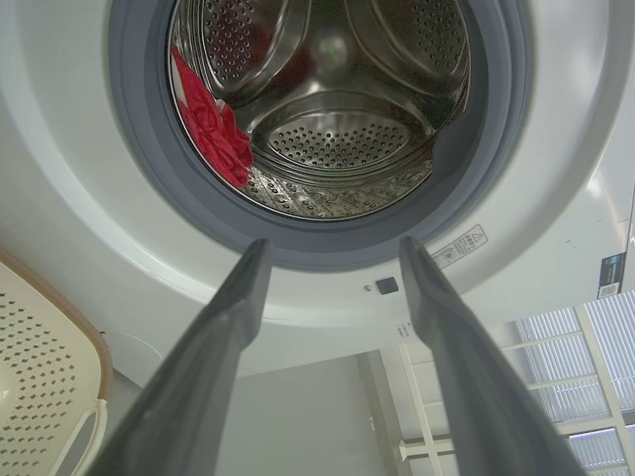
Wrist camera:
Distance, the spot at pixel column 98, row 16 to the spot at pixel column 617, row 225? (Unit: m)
about 0.487 meters
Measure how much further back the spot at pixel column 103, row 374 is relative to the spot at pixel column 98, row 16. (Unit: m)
about 0.154 meters
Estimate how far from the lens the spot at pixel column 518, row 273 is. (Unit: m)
about 0.333 meters
